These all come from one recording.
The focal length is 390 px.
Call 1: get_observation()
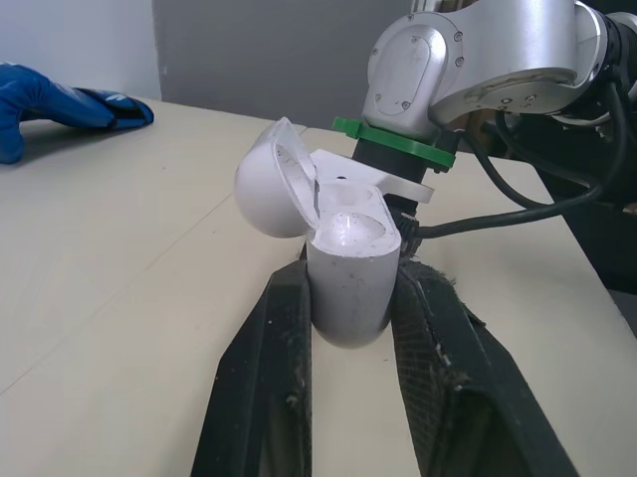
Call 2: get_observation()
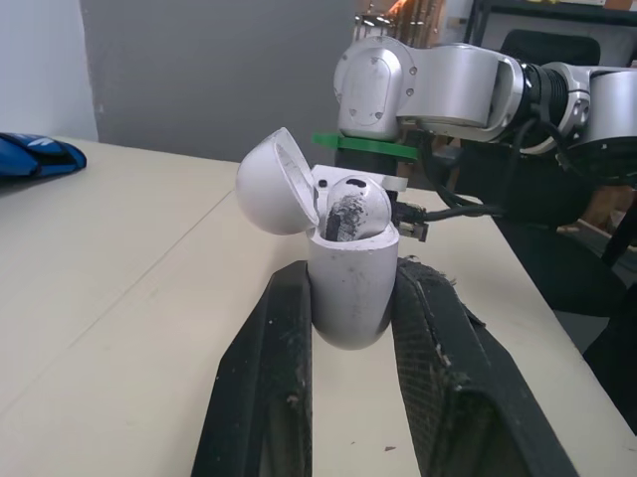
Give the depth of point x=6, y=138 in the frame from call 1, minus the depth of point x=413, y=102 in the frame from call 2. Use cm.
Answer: 15.6 centimeters
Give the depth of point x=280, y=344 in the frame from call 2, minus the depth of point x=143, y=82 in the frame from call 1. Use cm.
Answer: -72.5 centimeters
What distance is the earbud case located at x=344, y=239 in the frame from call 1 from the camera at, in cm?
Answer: 8.3 centimeters
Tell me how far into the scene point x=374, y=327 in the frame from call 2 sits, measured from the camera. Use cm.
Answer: 8.5 centimeters
